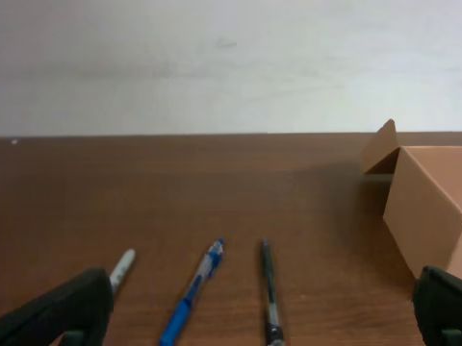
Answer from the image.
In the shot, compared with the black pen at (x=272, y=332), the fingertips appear higher.
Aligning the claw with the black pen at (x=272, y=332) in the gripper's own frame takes 0.4 cm to the right and 15.5 cm down.
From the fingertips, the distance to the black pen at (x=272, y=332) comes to 18.5 cm.
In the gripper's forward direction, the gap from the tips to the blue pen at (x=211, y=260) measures 17.8 cm.
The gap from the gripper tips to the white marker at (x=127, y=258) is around 27.4 cm.
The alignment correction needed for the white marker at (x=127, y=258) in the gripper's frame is 14.5 cm to the left and 14.7 cm down.
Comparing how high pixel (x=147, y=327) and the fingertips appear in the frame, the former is lower.
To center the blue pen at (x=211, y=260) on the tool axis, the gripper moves 5.9 cm to the left and 14.9 cm down.
